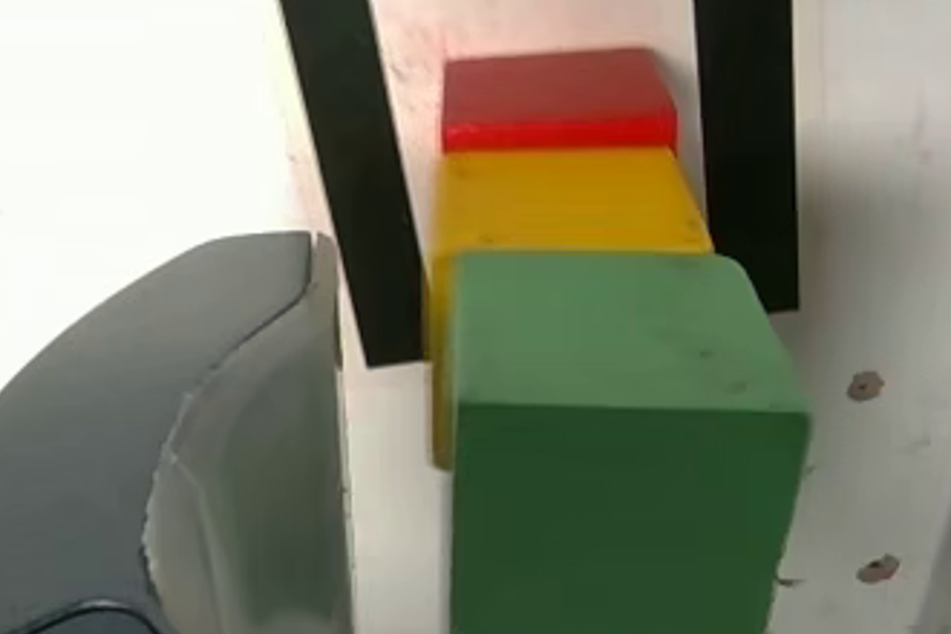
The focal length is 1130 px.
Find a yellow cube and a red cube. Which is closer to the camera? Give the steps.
Yellow cube: at (566, 200), depth ≈ 17.3 cm
Red cube: at (557, 96), depth ≈ 20.2 cm
Compare the depths: 17.3 < 20.2
Answer: yellow cube
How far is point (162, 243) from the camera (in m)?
0.257
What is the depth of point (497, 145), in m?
0.193
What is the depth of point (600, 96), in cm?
20.0
